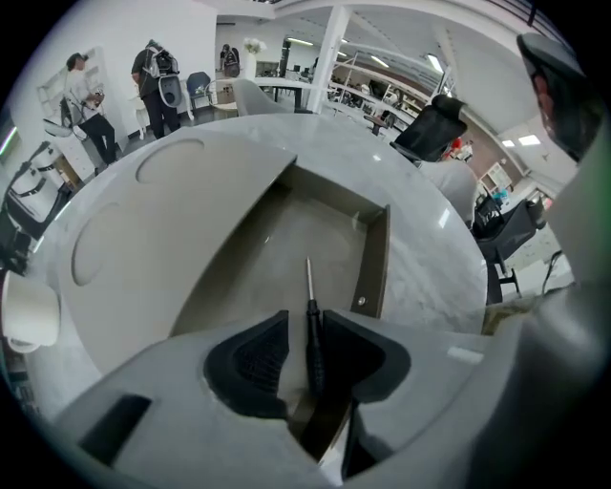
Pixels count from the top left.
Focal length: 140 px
Answer this for the image: the box at (373,260) closer to the camera than the point at (191,249)? Return JSON. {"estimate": false}
Range to the point at (238,129)? Give it in centimeters. Return JSON. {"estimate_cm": 23.5}
closer one? the point at (419,198) / the point at (221,164)
Return JSON. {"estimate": "point at (221,164)"}
Distance from the point at (238,129) to the box at (373,260)? Give it in centimeters. Return JSON. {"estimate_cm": 33.7}
depth from camera for the point at (222,159)
Give it in centimeters. Return JSON. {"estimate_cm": 11.1}
